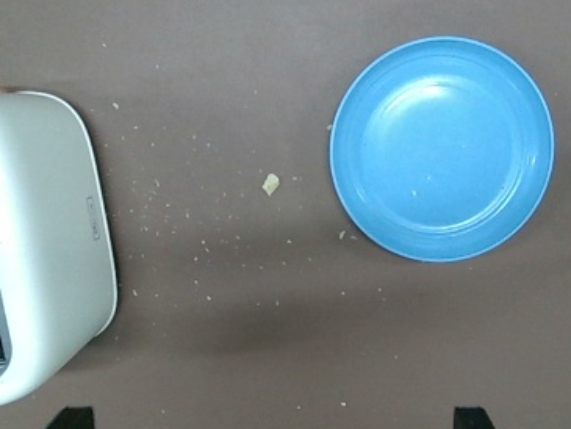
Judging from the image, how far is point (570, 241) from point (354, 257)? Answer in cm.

Best guess: 20.4 centimeters.

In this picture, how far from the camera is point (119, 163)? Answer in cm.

56.4 centimeters, roughly.

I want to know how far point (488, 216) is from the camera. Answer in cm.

I'd estimate 54.5 centimeters.

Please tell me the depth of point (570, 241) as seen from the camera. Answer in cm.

55.9 centimeters.

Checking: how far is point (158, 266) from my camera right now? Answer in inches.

It's roughly 22.8 inches from the lens.

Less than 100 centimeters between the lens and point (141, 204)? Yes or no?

Yes.

